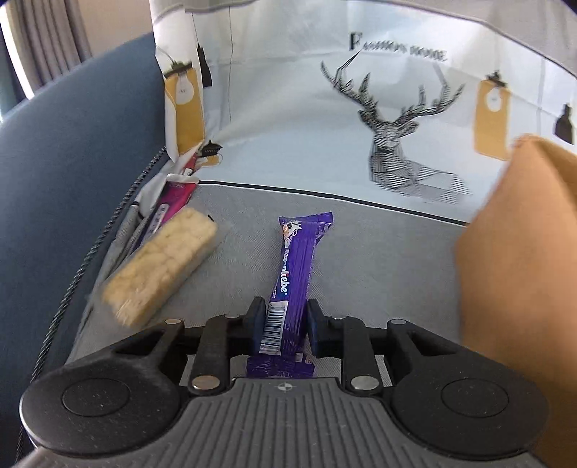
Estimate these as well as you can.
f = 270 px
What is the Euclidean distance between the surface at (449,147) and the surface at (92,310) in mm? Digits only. 442
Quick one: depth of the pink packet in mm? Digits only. 256
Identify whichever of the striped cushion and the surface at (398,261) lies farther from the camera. no striped cushion in this image
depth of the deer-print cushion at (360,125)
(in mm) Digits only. 310
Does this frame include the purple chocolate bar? yep
